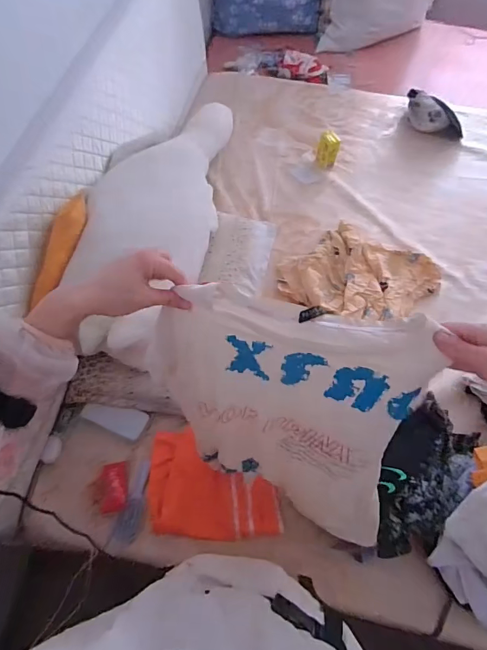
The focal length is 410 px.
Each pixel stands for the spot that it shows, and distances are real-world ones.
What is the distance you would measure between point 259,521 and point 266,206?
950mm

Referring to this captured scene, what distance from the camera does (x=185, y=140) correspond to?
3.767 ft

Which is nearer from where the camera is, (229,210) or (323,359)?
(323,359)

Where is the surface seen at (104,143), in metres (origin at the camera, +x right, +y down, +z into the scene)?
(-0.358, -0.468, 1.066)

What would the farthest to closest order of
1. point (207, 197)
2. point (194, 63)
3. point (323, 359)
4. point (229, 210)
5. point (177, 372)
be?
point (194, 63) → point (229, 210) → point (207, 197) → point (177, 372) → point (323, 359)

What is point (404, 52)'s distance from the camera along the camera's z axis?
2.011 meters

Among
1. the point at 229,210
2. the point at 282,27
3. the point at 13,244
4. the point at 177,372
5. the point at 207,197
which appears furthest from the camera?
the point at 282,27

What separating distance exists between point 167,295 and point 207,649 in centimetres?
33.4

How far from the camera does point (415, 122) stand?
150.8cm

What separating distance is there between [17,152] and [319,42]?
5.636ft

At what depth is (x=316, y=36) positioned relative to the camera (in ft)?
6.384

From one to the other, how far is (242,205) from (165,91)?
0.453m

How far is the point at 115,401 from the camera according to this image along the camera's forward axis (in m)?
0.978

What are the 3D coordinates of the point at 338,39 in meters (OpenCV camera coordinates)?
(0.449, -1.343, 1.933)

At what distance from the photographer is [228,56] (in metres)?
1.886

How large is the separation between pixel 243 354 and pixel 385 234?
37.13 inches

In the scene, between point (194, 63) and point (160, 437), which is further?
point (194, 63)

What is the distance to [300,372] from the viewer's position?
20.06 inches

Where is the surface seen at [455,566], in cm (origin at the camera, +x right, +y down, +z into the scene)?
(42.8, 48.8, 81.5)

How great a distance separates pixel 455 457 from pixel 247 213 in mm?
929

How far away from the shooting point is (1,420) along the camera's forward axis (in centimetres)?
37.5

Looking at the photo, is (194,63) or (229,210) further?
(194,63)

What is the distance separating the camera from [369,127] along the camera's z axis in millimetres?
1549
